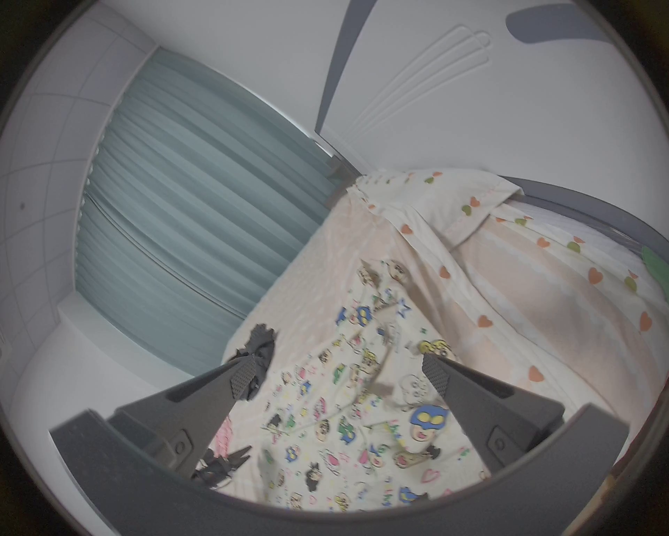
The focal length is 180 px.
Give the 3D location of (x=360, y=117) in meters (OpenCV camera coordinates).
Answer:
(0.088, -0.498, 0.485)

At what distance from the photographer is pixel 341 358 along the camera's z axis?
1.214ft

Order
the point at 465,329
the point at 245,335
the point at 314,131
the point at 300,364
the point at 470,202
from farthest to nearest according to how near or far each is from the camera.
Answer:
the point at 245,335, the point at 314,131, the point at 300,364, the point at 470,202, the point at 465,329

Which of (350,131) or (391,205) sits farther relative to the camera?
(350,131)

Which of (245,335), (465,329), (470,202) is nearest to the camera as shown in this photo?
(465,329)

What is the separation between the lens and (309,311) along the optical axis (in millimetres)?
632

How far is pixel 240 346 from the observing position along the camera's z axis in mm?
1134

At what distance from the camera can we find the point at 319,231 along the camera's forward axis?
1153 millimetres

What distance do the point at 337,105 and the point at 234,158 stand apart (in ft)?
3.58

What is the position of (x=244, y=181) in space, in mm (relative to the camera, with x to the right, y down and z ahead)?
(-720, -691, 1263)

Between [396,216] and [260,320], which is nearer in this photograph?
[396,216]

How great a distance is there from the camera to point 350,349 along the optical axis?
364 millimetres

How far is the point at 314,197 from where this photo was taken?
149.6 centimetres

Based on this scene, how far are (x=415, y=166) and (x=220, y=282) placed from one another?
178.0 centimetres

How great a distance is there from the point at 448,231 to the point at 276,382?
0.64 metres

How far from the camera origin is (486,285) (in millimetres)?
235

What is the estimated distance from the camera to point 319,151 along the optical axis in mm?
1325

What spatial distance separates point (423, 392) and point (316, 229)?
1.48 metres

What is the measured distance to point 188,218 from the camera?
49.62 inches

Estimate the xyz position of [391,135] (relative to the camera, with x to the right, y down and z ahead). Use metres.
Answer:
(0.175, -0.406, 0.461)

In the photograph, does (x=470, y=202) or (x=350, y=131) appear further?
(x=350, y=131)

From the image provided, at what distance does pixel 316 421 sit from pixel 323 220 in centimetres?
147.3

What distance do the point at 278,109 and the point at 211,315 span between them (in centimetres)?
202.6
